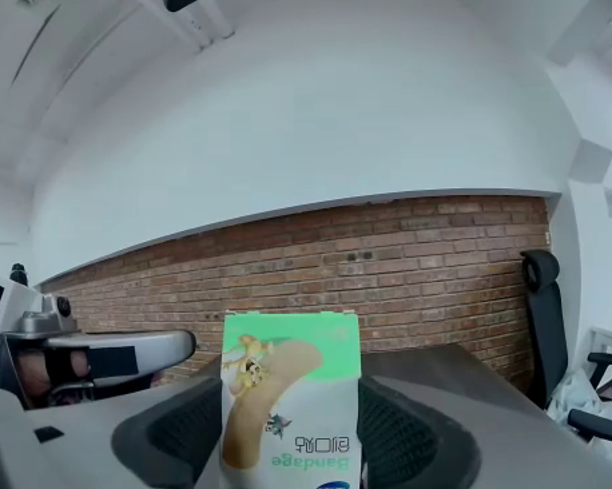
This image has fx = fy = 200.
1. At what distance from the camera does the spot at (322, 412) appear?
It's about 0.071 m away.
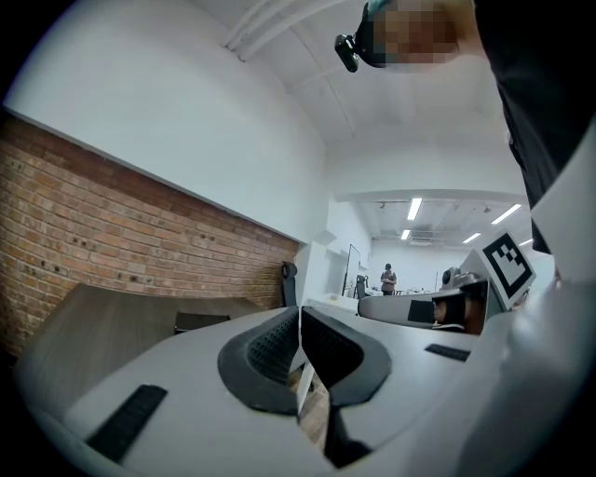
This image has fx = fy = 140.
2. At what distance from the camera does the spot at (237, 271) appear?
It's about 1.101 m away.
